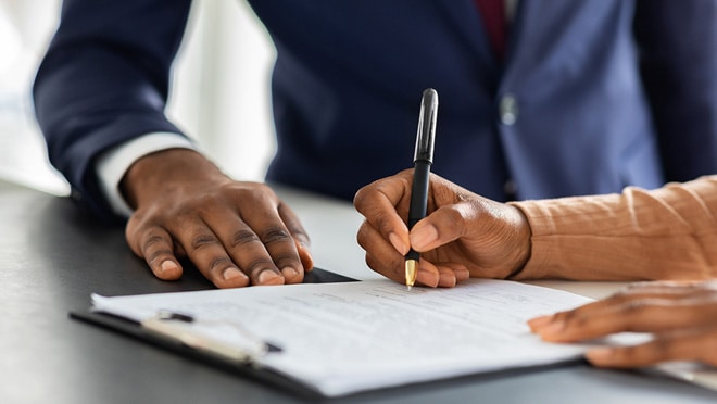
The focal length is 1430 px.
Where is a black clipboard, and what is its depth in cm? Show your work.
Location: (206, 353)
Endpoints: (70, 316), (324, 396)
Size in the image = sqrt((324 - 70)**2 + (396 - 316)**2) = 266 px
Actual size ~ 15.6 cm
Depth = focal length * actual size / size in the image = 1430 * 15.6 / 266 = 83.9 cm
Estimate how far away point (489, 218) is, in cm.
107.3
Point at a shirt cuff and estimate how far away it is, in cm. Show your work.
Location: (126, 159)
Endpoints: (101, 189), (171, 133)
Size in the image = sqrt((171 - 101)**2 + (189 - 133)**2) = 90 px
Actual size ~ 8.0 cm
Depth = focal length * actual size / size in the image = 1430 * 8.0 / 90 = 127.1 cm
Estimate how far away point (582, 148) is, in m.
1.585
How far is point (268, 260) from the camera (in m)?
1.053
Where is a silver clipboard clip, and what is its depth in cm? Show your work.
Location: (206, 341)
Endpoints: (142, 320), (279, 351)
Size in the image = sqrt((279 - 142)**2 + (351 - 320)**2) = 140 px
Actual size ~ 8.2 cm
Depth = focal length * actual size / size in the image = 1430 * 8.2 / 140 = 83.8 cm
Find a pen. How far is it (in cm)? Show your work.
Location: (420, 173)
Endpoints: (410, 288), (431, 88)
Size in the image = sqrt((431 - 410)**2 + (288 - 88)**2) = 201 px
Actual size ~ 15.2 cm
Depth = focal length * actual size / size in the image = 1430 * 15.2 / 201 = 108.1 cm
